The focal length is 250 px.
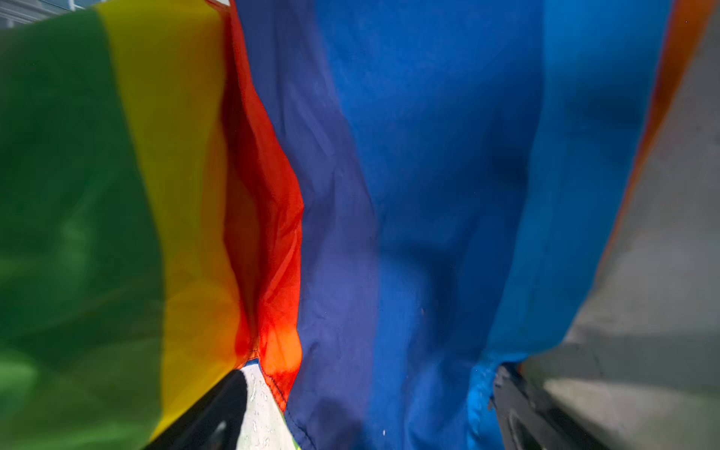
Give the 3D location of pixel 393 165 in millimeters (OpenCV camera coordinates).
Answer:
(10, -23, 93)

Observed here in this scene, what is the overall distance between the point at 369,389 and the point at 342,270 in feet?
0.181

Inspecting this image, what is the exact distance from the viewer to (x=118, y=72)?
9.4 centimetres

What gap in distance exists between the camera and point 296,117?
0.109 metres

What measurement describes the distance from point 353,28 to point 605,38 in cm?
6.9

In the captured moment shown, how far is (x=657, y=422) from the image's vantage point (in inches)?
2.63

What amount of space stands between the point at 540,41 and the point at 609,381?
89mm

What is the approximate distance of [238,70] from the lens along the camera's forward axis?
0.118 metres

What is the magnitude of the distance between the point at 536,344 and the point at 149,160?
0.513ft

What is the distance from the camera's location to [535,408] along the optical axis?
7.1cm

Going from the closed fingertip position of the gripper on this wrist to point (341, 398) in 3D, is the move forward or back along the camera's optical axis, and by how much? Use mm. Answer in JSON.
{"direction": "forward", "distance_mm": 38}

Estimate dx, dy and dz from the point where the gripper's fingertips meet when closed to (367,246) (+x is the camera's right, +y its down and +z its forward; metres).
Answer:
(0.002, -0.045, 0.014)

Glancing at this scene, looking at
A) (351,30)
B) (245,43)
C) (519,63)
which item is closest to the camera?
(519,63)

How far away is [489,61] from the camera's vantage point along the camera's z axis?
0.223 ft

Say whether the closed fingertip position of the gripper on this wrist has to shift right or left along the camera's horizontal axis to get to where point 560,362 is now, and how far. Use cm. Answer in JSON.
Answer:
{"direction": "right", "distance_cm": 6.3}

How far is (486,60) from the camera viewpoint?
2.69 inches

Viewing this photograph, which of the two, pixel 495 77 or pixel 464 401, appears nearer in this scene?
pixel 495 77

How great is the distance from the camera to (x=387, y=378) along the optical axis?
11.4 centimetres

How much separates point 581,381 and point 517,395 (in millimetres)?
20

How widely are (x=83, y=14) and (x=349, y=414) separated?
191 millimetres

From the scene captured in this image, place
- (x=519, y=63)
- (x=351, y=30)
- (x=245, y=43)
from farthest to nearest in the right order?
(x=245, y=43), (x=351, y=30), (x=519, y=63)

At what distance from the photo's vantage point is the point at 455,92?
75mm

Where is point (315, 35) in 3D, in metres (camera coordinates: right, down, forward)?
(-0.018, -0.069, 0.094)

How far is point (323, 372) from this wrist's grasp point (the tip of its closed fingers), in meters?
0.051

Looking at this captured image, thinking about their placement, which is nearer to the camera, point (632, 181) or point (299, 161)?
point (632, 181)

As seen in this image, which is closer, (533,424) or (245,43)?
(533,424)

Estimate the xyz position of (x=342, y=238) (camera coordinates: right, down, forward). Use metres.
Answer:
(-0.010, 0.002, 0.114)
